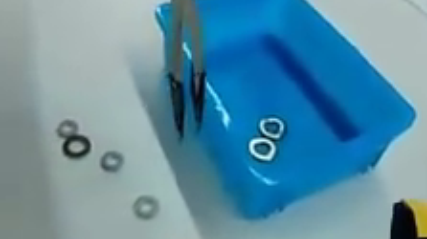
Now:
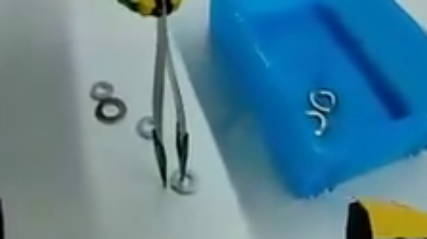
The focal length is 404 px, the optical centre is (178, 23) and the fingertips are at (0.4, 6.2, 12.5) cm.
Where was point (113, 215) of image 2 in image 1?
out of view
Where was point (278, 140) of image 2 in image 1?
[230, 167]
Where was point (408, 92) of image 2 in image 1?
[355, 115]
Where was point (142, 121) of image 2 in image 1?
[106, 156]
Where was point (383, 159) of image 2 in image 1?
[331, 179]
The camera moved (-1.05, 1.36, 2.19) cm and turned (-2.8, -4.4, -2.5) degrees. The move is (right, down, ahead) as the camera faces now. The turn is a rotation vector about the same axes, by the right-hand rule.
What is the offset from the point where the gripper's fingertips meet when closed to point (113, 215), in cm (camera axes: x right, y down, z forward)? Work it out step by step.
Match in image 1: out of view, so can't triangulate
Depth ≈ 19.0 cm
Right of the camera ≈ -3.3 cm
Down from the camera ≈ 9.9 cm
Offset = (right, down, depth) - fingertips = (-3.3, 9.9, 19.0) - (0.4, 6.2, 12.5) = (-3.7, 3.7, 6.5) cm
Between the fingers? no
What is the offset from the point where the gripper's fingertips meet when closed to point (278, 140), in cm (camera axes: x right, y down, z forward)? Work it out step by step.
Match in image 1: (230, 167)
Lens distortion: too large to triangulate
Depth ≈ 20.8 cm
Right of the camera ≈ 5.4 cm
Down from the camera ≈ 6.4 cm
Offset = (right, down, depth) - fingertips = (5.4, 6.4, 20.8) - (0.4, 6.2, 12.5) = (5.0, 0.2, 8.3) cm
Between the fingers? no
